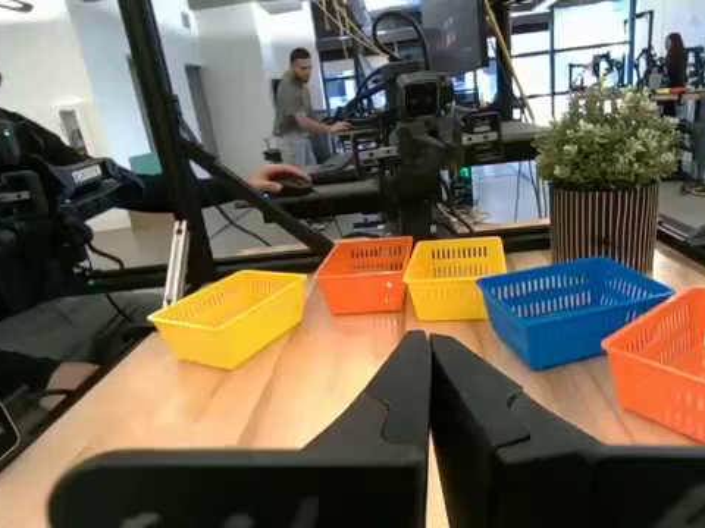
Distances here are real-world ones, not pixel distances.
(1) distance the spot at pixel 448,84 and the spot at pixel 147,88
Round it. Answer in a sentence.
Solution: The distance separating the spot at pixel 448,84 and the spot at pixel 147,88 is roughly 43cm.
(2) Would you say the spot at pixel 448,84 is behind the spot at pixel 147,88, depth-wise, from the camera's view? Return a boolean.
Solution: False
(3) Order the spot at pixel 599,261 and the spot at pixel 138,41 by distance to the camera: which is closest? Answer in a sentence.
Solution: Looking at the spot at pixel 599,261 and the spot at pixel 138,41, what sits nearer the lens is the spot at pixel 599,261.
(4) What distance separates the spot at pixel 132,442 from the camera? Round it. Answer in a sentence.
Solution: In this image, the depth of the spot at pixel 132,442 is roughly 42cm.
